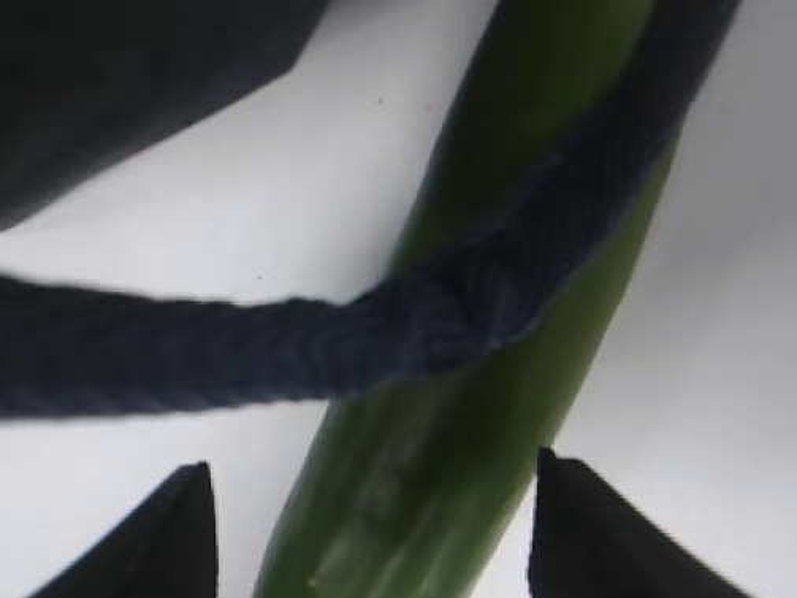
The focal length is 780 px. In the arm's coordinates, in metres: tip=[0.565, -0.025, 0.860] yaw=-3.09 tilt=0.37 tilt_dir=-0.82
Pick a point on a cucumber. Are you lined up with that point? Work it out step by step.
Cucumber: pixel (484, 430)
Where the gripper would land: (400, 475)
Gap right in the image ≈ 0.014 m
Gap up in the image ≈ 0.008 m
Image right, in the arm's axes = (cos(yaw), sin(yaw)) = (cos(-3.09), sin(-3.09)) = (-0.999, -0.052)
Image up, in the arm's axes = (-sin(yaw), cos(yaw)) = (0.052, -0.999)
Move = gap right × image right + gap up × image up = 0.014 × (-0.999, -0.052) + 0.008 × (0.052, -0.999) = (-0.014, -0.009) m
Goal = tip + move = (0.565, -0.025) + (-0.014, -0.009) = (0.551, -0.034) m
Length of the move = √((-0.014)² + (-0.009)²) = 0.017 m
Lined up (within 0.02 m)? 0.017 < 0.02, so yes
